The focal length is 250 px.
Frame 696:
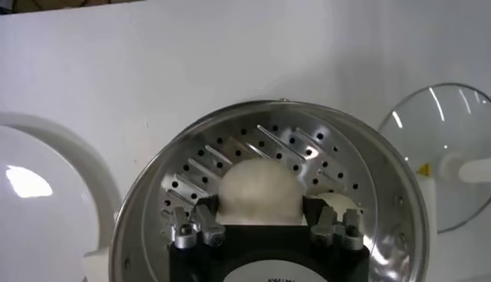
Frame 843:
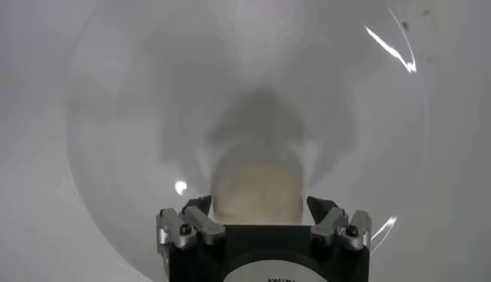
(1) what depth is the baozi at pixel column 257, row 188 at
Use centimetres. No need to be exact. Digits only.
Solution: 24
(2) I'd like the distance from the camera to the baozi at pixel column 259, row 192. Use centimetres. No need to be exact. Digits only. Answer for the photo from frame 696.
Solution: 22
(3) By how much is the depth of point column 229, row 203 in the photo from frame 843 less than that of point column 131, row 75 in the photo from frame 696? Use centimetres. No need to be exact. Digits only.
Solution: 15
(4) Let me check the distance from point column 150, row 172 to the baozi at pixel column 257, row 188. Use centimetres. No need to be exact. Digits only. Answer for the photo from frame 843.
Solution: 10
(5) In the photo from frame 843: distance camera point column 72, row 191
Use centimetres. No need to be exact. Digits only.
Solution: 23
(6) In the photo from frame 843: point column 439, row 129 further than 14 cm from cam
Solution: yes
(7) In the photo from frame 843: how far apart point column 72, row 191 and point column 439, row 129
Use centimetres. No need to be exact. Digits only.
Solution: 37
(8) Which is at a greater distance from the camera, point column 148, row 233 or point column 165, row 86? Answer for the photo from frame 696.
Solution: point column 165, row 86
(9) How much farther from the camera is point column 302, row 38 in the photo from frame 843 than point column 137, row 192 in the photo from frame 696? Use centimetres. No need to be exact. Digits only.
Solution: 3
